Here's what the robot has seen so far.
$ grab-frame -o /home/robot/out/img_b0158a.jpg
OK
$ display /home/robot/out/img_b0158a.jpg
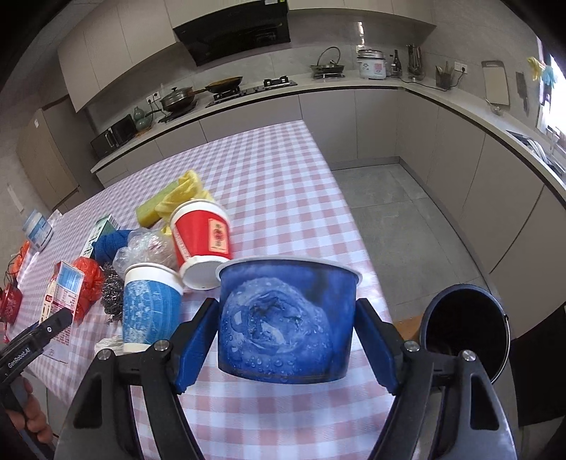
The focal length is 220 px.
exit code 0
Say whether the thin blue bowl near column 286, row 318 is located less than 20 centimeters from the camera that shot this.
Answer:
yep
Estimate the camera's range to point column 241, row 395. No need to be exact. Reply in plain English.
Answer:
The distance from the camera to point column 241, row 395 is 15 centimeters.
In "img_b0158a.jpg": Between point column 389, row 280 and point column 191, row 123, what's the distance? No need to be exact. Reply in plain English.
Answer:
The distance separating point column 389, row 280 and point column 191, row 123 is roughly 178 centimeters.
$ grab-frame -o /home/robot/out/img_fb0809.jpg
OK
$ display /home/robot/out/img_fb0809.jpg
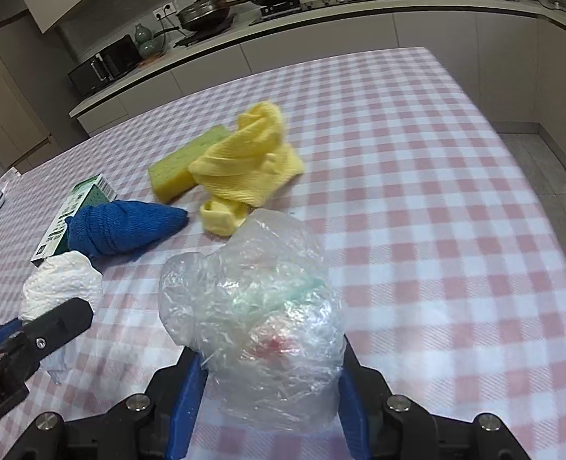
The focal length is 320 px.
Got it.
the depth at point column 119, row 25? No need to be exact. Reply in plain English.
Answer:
Point column 119, row 25 lies at roughly 180 centimeters from the camera.
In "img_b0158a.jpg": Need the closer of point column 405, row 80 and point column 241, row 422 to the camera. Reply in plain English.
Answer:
Comparing how far point column 405, row 80 and point column 241, row 422 are from the camera, the nearer is point column 241, row 422.
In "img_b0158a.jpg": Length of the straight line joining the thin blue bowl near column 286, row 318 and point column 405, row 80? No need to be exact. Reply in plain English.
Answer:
The vector from the thin blue bowl near column 286, row 318 to point column 405, row 80 has a length of 221 centimeters.
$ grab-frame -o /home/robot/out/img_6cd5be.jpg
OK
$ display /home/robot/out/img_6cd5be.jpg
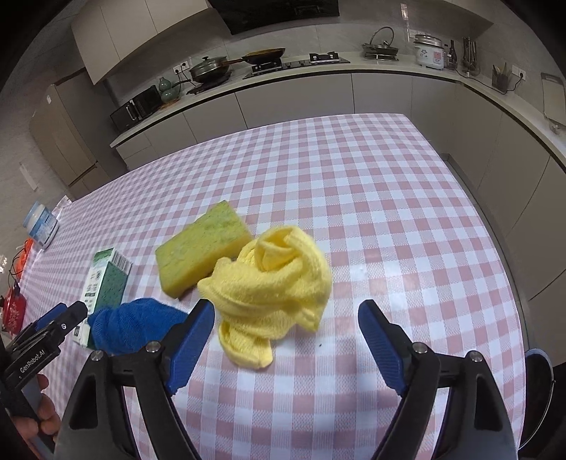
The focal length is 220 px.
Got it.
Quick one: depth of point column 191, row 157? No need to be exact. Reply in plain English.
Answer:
Along the camera's viewing axis, point column 191, row 157 is 37 centimeters out.
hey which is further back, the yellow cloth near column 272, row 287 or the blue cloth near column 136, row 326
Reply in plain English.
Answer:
Between the blue cloth near column 136, row 326 and the yellow cloth near column 272, row 287, the one that lies farther from the camera is the blue cloth.
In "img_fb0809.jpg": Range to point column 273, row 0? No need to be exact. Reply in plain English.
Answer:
Measured from the camera, point column 273, row 0 is 142 centimeters away.
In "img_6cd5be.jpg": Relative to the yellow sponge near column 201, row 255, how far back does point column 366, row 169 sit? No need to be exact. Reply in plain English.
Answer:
Compared with the yellow sponge near column 201, row 255, point column 366, row 169 is farther from the lens by 5 centimeters.
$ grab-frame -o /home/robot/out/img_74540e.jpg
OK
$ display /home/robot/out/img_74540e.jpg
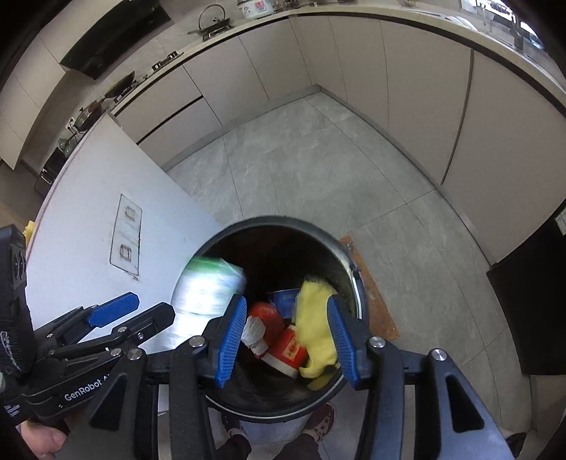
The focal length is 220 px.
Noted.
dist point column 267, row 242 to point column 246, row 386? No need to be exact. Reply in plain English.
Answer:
The real-world distance between point column 267, row 242 and point column 246, row 386 is approximately 20 centimeters.
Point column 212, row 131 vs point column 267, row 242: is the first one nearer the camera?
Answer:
nope
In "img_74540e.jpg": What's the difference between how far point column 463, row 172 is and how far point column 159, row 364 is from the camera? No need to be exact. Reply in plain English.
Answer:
How much farther point column 463, row 172 is than point column 159, row 364 from the camera: 54 centimeters.
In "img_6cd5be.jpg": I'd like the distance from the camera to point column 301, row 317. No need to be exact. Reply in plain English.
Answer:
Judging by eye, point column 301, row 317 is 12 centimeters from the camera.
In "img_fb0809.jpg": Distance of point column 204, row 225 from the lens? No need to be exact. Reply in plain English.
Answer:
The estimated depth of point column 204, row 225 from the camera is 25 centimeters.
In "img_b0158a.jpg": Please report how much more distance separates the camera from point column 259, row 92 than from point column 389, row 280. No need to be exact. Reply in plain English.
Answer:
Point column 259, row 92 is farther from the camera than point column 389, row 280 by 21 centimeters.
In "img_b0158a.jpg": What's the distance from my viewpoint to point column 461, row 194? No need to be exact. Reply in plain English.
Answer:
Point column 461, row 194 sits 103 centimeters from the camera.
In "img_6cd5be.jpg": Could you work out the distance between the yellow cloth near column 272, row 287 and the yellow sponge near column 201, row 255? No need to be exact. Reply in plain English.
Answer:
Taking depth into account, the yellow cloth near column 272, row 287 and the yellow sponge near column 201, row 255 are 10 centimeters apart.
